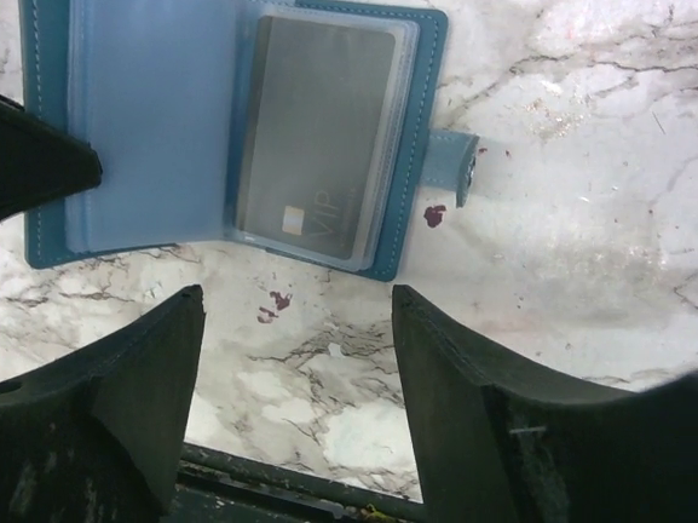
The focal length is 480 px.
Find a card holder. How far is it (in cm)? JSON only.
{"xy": [260, 120], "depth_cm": 18.7}
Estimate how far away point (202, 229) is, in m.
0.198
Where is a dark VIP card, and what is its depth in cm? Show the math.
Location: (319, 74)
Opposite edges: (297, 247), (329, 24)
Size in pixels = sqrt((329 - 297)^2 + (247 - 24)^2) = 225 px
True size ≈ 8.6 cm
Distance = focal length * true size / size in pixels = 480 * 8.6 / 225 = 18.3 cm
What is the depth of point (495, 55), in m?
0.167
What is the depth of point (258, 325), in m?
0.225
